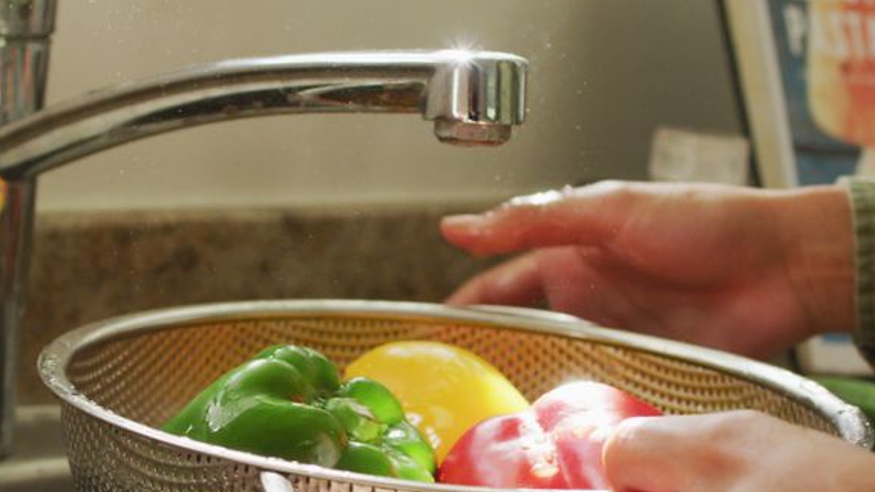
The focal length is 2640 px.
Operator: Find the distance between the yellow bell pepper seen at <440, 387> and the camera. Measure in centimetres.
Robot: About 83.8cm from the camera.
